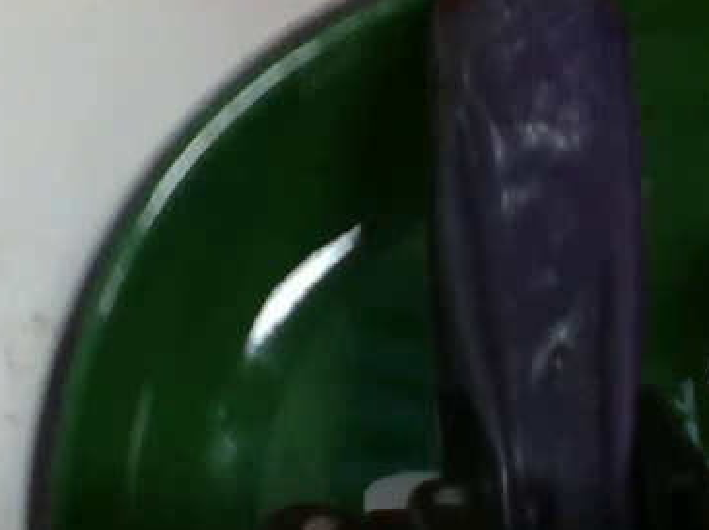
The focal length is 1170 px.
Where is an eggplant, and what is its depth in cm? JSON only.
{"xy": [537, 245], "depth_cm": 18.0}
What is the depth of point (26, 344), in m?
0.246
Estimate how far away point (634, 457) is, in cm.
17.4
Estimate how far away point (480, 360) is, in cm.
17.8
